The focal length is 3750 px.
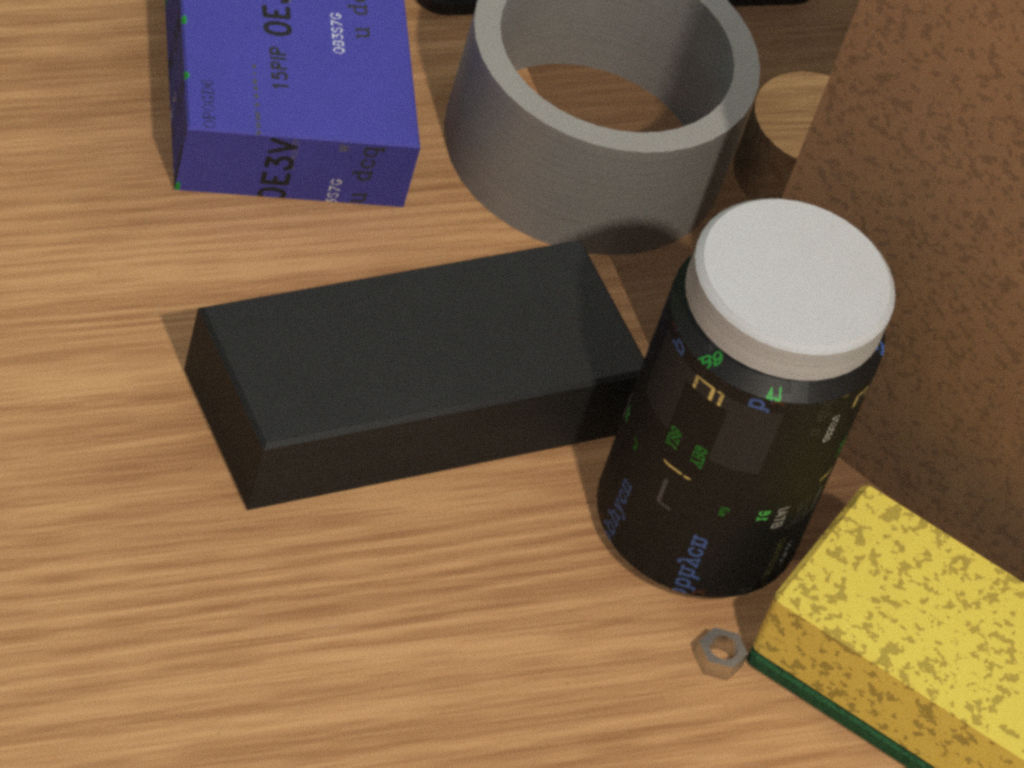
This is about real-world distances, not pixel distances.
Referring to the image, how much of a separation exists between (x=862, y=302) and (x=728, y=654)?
12.3 centimetres

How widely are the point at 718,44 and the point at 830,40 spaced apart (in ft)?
0.282

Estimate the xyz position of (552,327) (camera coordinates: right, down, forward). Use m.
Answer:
(0.012, -0.017, 1.123)

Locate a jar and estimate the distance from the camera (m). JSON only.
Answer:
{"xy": [745, 397], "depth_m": 1.035}

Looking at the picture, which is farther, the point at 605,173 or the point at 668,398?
the point at 605,173

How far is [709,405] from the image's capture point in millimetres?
1043

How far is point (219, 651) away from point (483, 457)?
0.110m

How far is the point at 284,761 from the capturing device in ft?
3.410

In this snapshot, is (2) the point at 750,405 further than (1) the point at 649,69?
No

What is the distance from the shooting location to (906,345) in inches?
43.73

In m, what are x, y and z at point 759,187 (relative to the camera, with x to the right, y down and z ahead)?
(0.080, -0.064, 1.213)

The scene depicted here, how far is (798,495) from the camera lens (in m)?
1.073

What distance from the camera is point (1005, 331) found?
1.081m

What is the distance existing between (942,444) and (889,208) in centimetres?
8.0

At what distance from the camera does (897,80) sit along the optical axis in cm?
105.8

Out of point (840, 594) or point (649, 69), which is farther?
point (649, 69)

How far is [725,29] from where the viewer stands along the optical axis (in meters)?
1.198

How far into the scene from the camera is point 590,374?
1.114m
